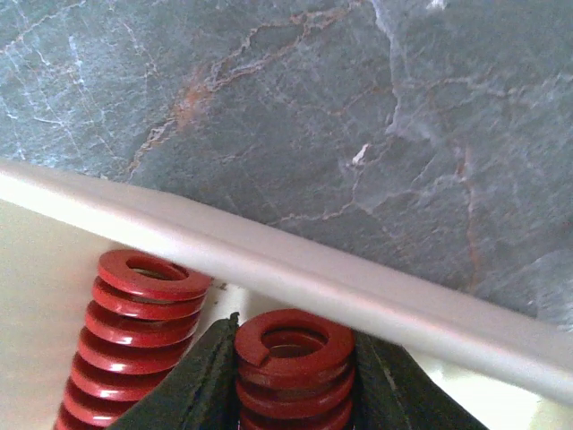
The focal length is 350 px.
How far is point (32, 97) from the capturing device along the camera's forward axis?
11.4 centimetres

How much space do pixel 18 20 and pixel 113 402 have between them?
0.121m

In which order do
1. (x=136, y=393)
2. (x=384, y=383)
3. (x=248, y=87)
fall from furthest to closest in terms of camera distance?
(x=248, y=87) > (x=136, y=393) > (x=384, y=383)

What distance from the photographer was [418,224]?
0.103 meters

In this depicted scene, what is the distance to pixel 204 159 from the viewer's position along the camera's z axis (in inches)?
4.28

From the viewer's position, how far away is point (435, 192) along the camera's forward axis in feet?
0.332

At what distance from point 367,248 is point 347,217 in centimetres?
1.1

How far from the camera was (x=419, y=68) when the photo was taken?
0.099 meters

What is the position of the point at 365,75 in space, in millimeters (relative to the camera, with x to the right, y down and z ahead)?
(24, -40, 101)

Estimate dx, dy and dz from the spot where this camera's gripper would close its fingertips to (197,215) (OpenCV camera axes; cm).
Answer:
(-2.5, -3.2, 0.1)

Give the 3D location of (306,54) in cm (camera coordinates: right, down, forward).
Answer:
(0.7, -4.7, 10.2)

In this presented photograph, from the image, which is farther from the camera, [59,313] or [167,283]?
[59,313]

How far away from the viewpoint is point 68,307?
115mm

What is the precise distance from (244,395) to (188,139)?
0.075 metres

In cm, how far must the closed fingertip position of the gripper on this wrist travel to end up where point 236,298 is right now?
2.0

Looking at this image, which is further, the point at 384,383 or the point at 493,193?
the point at 493,193

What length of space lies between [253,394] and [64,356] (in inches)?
3.37

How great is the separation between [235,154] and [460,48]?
7.2cm

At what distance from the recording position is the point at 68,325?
116mm

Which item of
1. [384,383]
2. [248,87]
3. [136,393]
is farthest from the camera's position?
[248,87]

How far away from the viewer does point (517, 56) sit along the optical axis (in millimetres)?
96

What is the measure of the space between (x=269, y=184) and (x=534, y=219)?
7.7 cm

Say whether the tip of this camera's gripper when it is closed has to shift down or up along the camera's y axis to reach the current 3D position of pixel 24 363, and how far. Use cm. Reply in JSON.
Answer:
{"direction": "down", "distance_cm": 2.0}

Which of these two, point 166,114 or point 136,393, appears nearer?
point 136,393

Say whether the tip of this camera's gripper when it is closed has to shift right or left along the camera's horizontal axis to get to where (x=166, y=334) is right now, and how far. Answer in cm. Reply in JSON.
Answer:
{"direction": "left", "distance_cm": 3.1}

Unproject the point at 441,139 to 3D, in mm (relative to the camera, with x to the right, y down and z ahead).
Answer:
(46, -21, 100)

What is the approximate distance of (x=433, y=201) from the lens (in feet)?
0.333
